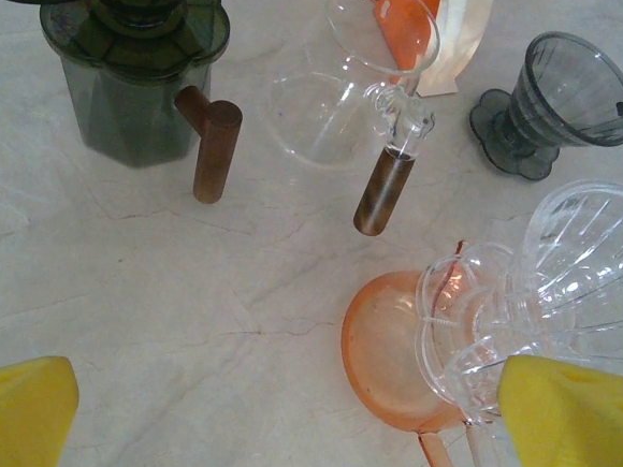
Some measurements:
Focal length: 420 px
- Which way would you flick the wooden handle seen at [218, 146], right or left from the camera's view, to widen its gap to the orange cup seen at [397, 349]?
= left
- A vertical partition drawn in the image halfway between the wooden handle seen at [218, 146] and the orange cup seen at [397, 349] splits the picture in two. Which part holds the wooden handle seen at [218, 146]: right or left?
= left
